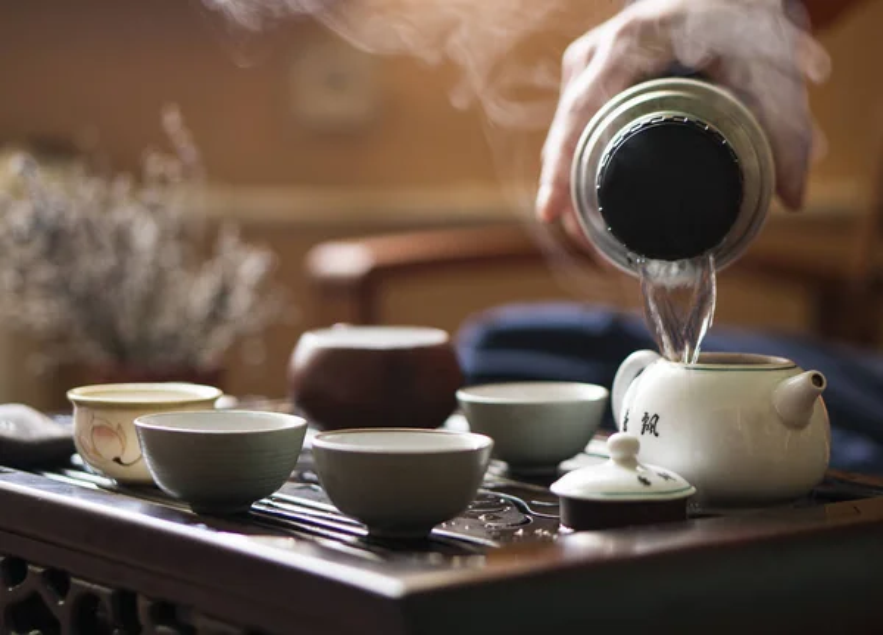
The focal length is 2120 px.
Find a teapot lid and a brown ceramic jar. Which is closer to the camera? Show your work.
Teapot lid: at (623, 478), depth ≈ 88.0 cm
Brown ceramic jar: at (374, 377), depth ≈ 109.1 cm
Comparison: 88.0 < 109.1
Closer to the camera: teapot lid
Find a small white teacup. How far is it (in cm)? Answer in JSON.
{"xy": [119, 417], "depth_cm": 99.1}
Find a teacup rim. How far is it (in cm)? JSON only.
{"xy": [350, 448], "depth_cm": 85.5}
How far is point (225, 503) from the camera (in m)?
0.907
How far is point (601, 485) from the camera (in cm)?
87.7
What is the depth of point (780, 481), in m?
0.926
